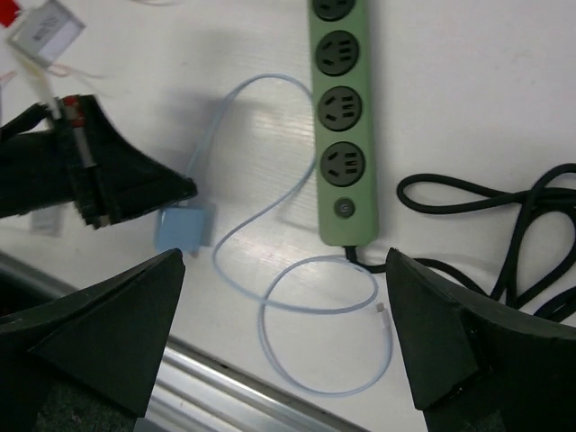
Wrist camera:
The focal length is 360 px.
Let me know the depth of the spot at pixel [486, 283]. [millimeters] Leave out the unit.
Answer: 278
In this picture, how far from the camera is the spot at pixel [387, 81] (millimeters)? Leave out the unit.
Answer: 299
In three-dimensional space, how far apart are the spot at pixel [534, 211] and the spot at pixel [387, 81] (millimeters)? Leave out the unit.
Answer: 154
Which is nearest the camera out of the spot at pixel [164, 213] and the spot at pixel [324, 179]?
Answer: spot at pixel [324, 179]
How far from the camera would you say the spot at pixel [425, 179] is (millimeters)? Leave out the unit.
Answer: 287
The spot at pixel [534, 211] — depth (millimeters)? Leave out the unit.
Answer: 262
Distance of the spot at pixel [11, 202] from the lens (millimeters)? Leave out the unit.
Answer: 242
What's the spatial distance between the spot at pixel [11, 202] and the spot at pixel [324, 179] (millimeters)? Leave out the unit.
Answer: 227
